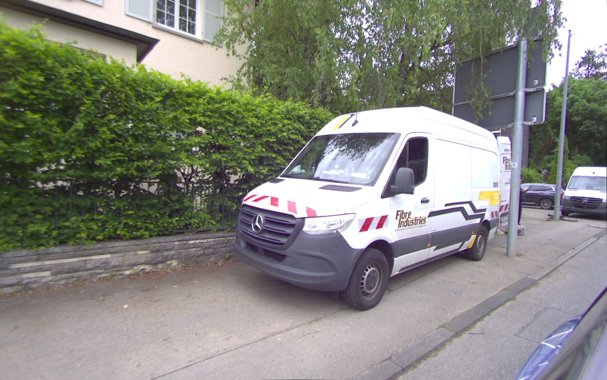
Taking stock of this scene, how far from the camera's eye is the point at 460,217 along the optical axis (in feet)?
17.1

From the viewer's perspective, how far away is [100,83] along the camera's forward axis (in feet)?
12.1

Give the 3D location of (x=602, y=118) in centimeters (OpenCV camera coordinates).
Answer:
(3392, -725, 3517)

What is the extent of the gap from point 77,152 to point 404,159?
3954 millimetres

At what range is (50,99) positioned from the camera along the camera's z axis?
3665mm

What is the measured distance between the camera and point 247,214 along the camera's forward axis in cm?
392

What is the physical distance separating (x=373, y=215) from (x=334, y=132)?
178 centimetres

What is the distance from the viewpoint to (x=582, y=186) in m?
15.7

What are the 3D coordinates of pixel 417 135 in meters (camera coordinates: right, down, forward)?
(1.58, -0.66, 4.21)

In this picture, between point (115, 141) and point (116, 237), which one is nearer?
point (115, 141)

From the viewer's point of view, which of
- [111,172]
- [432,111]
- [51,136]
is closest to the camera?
[51,136]

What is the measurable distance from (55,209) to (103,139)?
1128 millimetres

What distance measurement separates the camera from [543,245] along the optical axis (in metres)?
7.76

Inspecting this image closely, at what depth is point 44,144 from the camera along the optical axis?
3.48 meters

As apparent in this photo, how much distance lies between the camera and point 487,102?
699 cm

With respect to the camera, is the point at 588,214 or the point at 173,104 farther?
the point at 588,214

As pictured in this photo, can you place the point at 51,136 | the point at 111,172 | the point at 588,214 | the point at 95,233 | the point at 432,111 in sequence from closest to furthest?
the point at 51,136 < the point at 111,172 < the point at 95,233 < the point at 432,111 < the point at 588,214

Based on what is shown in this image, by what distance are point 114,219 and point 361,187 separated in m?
3.36

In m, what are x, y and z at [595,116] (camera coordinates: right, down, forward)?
(37.74, -8.52, 39.95)

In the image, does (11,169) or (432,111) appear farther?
(432,111)

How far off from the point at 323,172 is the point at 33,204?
3.57 metres

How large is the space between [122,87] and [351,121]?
10.3 ft

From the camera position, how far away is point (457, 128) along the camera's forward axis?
5.19 meters
